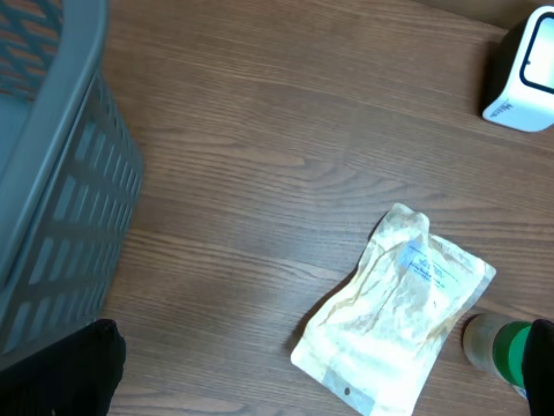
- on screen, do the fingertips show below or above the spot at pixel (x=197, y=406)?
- The fingertips appear above the spot at pixel (x=197, y=406) in the picture.
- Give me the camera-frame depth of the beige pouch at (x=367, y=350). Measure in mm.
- Its depth is about 409 millimeters.
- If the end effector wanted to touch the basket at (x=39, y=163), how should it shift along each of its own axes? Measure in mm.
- The basket is 112 millimeters to the left, 20 millimeters up and 79 millimeters forward.
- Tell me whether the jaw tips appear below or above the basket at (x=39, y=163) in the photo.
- In the photo, the jaw tips are below the basket at (x=39, y=163).
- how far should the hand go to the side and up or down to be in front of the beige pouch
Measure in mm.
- I'd say 67 millimeters to the right and 246 millimeters down.
